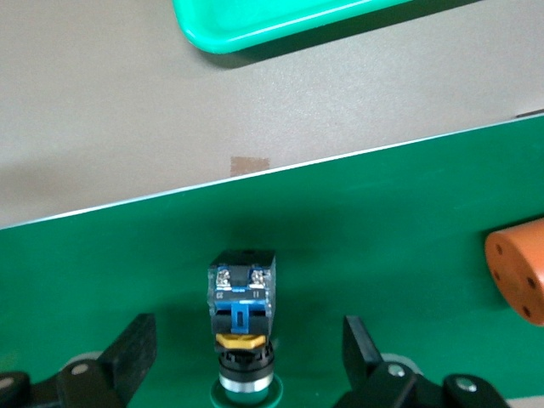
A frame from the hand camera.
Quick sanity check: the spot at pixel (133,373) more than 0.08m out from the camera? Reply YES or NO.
YES.
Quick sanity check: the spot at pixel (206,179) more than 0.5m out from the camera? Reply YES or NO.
NO.
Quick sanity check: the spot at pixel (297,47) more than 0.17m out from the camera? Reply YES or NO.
YES.
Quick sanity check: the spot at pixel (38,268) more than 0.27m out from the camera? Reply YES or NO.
NO.
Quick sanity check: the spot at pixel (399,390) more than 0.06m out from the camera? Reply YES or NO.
YES.
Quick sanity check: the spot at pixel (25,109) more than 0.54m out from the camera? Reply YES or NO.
NO.
